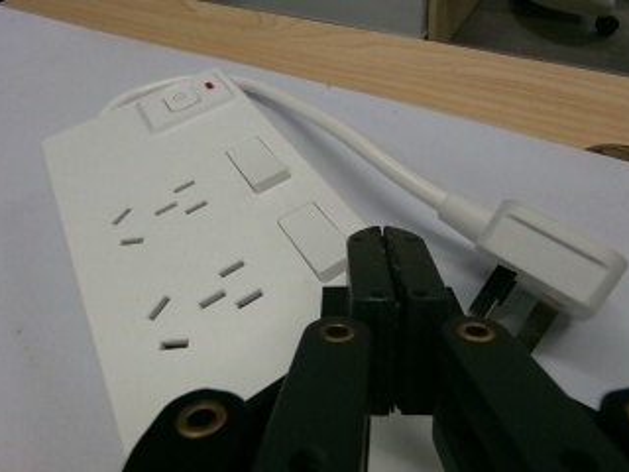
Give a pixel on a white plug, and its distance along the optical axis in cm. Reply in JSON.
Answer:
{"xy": [551, 258], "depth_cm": 10.5}

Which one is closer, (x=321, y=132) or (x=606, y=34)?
(x=321, y=132)

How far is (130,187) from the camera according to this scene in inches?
6.33

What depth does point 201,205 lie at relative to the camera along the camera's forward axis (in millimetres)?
149

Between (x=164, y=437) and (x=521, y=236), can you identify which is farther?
(x=521, y=236)

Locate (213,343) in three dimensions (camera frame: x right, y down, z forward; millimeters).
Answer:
(-27, 28, 116)

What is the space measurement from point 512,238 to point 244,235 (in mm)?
79

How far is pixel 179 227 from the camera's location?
0.144 metres

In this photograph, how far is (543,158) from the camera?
0.171 metres

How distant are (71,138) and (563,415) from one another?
0.655 ft

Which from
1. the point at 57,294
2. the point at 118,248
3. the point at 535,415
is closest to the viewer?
the point at 535,415

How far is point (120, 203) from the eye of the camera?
0.513 ft

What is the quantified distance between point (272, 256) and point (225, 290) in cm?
1.7

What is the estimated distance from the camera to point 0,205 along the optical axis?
0.680ft

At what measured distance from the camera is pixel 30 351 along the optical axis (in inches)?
6.11

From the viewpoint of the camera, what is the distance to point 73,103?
25.5 cm

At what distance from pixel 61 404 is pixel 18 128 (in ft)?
0.573

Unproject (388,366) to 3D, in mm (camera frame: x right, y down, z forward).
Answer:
(13, 24, 77)
